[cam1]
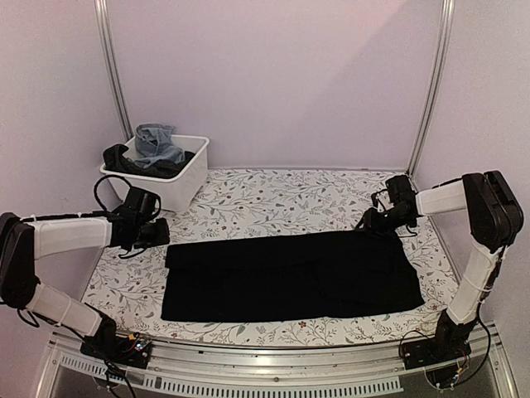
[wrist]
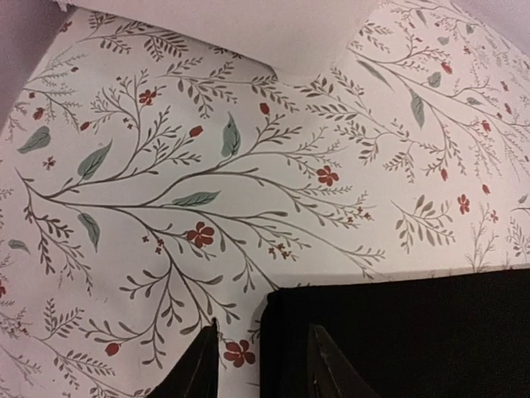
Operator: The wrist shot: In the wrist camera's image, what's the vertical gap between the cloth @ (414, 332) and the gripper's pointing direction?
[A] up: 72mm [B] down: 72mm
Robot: B
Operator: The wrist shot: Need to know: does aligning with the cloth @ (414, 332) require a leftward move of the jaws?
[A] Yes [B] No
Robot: B
